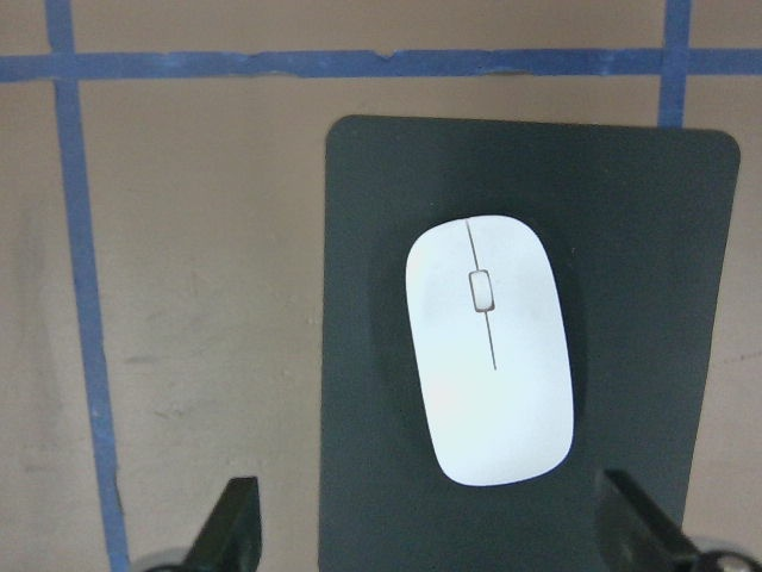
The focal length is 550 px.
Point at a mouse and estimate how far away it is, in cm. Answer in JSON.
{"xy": [488, 330], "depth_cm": 20.9}
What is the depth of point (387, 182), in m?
0.222
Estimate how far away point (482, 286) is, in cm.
20.9
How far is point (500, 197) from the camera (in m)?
0.223
